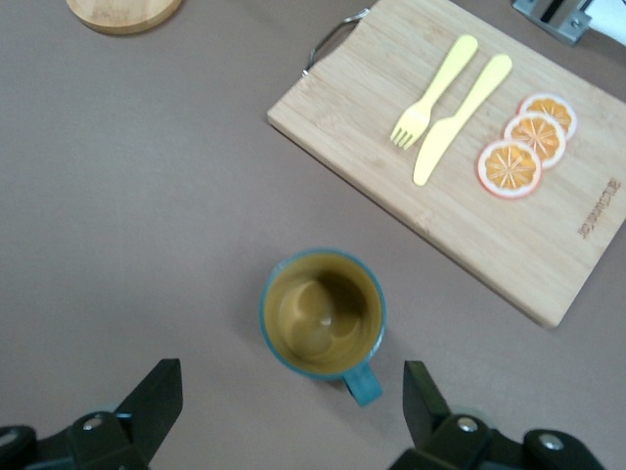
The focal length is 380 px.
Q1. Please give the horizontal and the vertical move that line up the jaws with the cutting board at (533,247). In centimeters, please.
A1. right by 20.6 cm, up by 4.0 cm

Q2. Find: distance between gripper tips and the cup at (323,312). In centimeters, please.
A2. 17.1 cm

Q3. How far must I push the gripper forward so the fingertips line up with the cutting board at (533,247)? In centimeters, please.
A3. 17.9 cm

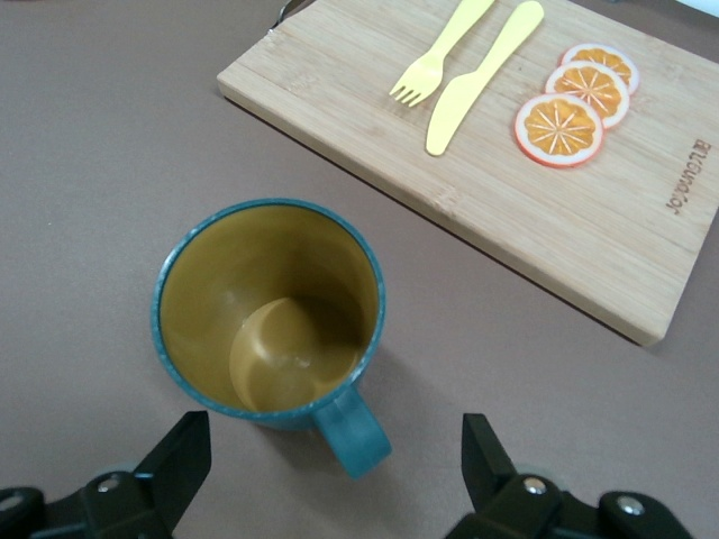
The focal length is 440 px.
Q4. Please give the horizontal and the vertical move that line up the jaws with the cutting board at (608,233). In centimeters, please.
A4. right by 16.0 cm, up by 7.8 cm

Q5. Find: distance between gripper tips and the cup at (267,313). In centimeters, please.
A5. 10.0 cm

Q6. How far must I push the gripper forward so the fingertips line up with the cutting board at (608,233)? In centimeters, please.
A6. 10.7 cm

